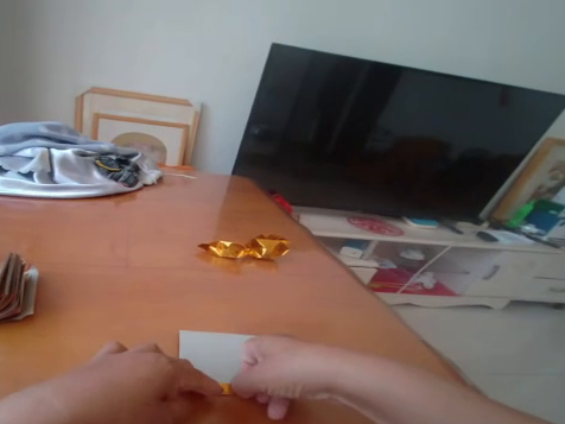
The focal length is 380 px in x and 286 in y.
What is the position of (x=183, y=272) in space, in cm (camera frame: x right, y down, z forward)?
(-15.0, 12.0, 54.8)

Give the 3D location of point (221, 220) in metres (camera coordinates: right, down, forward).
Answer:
(-0.136, 0.024, 0.821)

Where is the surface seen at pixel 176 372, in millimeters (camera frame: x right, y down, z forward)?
(-78, 160, 259)

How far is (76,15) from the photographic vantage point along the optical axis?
4.489 feet

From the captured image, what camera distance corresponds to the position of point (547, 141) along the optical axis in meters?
2.169

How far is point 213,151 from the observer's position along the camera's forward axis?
5.193ft

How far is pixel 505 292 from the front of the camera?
2293mm

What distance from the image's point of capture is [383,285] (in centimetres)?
206.5

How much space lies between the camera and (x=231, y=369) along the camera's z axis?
1.221 feet

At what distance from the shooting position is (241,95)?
146.8 centimetres

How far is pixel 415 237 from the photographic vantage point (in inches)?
75.48

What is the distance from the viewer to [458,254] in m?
2.045
